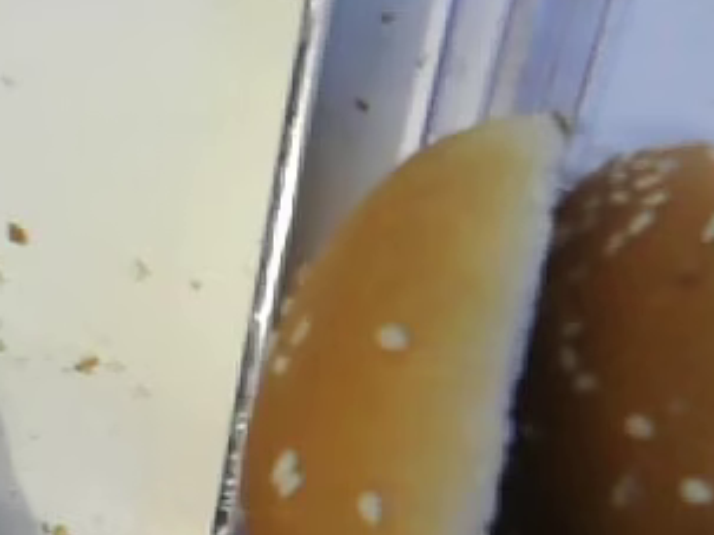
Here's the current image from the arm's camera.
I'm wondering how far the point at (156, 88) is from the point at (477, 316). Measure in centimeters. Round it. Spell it out.
Answer: eleven centimetres
Camera distance of the point at (20, 283) (centimeters)? Round it. Spell it out.
Answer: twenty-one centimetres
What's the z-distance of the point at (477, 316) from the camera (centimeters)? Round it. Spell it out.
Answer: nine centimetres
